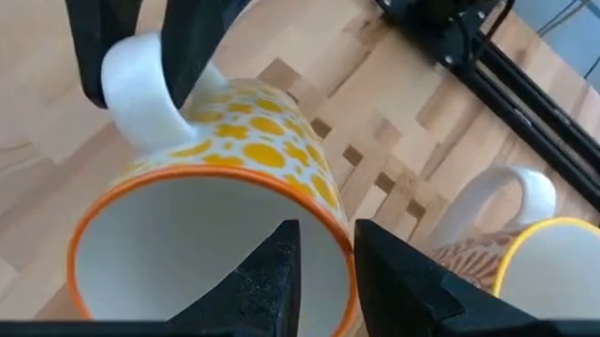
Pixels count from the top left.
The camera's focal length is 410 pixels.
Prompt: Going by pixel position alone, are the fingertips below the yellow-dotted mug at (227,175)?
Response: yes

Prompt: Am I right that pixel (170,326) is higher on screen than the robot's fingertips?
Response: no

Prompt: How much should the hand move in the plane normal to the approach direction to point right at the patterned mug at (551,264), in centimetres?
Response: 9.6 cm right; 4.2 cm down

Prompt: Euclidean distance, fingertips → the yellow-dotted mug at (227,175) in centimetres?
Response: 3.1 cm

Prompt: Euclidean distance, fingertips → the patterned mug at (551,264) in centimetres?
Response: 11.4 cm

